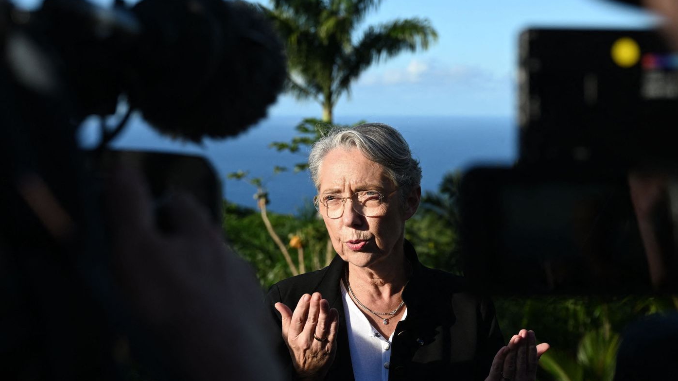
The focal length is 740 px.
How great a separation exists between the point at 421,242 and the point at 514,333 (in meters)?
1.60

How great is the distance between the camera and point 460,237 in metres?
1.12

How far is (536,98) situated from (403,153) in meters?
2.19

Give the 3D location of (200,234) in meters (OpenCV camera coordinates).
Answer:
(-0.16, 0.05, 0.82)

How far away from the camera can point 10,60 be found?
2.26 feet

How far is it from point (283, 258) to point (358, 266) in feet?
15.6

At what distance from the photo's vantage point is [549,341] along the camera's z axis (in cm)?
501

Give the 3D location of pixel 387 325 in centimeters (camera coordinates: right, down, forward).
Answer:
(20, 54, 297)

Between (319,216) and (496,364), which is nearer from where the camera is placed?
(496,364)

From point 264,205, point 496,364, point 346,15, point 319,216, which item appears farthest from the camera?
point 346,15

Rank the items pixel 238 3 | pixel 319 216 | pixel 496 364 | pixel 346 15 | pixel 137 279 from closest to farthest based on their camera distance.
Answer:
pixel 137 279, pixel 238 3, pixel 496 364, pixel 319 216, pixel 346 15

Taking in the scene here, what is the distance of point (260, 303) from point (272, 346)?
89mm

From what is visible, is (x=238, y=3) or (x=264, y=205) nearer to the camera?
(x=238, y=3)

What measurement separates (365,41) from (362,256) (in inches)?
441

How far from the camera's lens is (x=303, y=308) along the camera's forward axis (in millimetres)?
2492

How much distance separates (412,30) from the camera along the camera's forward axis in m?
12.8

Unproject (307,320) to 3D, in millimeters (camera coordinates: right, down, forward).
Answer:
(-106, 442, 2516)

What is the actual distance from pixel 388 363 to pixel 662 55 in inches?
84.1

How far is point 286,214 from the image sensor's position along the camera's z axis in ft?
31.0

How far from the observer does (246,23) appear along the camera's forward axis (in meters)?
0.97

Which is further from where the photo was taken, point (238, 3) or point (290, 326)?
point (290, 326)

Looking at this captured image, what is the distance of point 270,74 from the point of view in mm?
1028

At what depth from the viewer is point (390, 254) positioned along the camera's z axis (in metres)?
3.08
